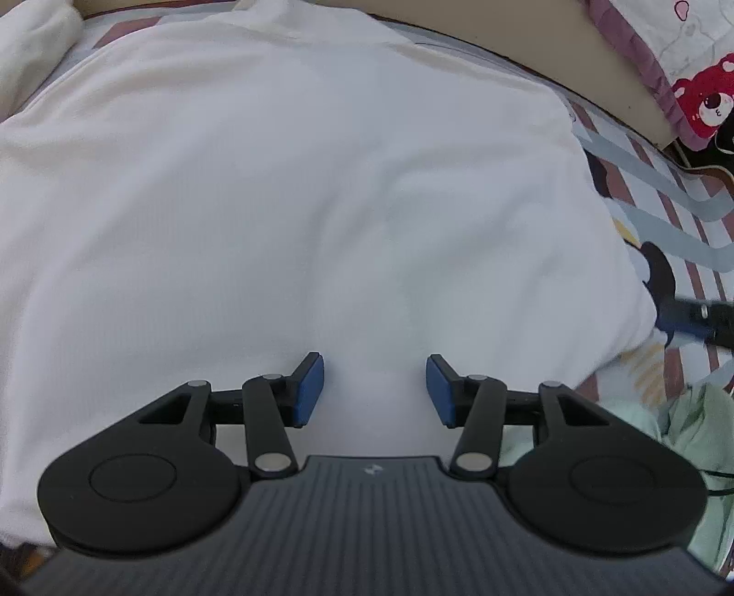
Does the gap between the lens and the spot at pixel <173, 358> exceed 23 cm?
no

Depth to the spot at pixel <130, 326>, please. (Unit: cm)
14 cm

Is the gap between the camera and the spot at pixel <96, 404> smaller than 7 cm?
no

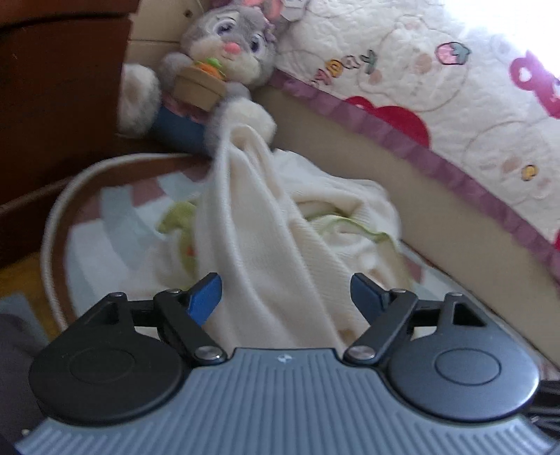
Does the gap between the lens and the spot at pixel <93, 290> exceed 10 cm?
yes

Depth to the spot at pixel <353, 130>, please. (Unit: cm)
50 cm

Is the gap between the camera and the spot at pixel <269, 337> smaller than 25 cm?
yes

